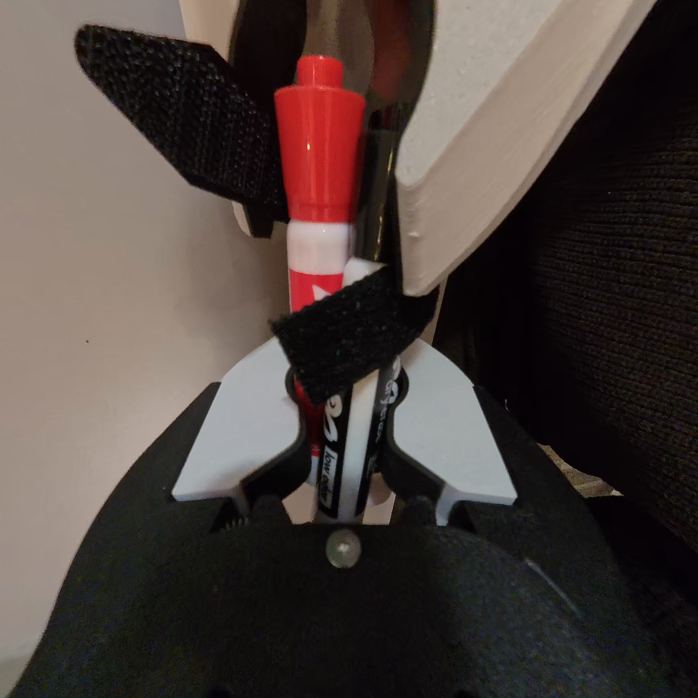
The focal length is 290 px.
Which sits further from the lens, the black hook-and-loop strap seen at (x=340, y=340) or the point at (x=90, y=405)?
the point at (x=90, y=405)
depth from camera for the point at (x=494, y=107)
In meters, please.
0.036 meters
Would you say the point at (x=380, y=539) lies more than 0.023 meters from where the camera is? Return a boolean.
true
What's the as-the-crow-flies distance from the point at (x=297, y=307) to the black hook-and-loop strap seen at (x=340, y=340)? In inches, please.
1.0 inches
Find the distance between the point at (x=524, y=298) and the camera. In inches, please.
8.3 inches
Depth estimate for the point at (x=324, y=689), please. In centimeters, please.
3.7 centimeters
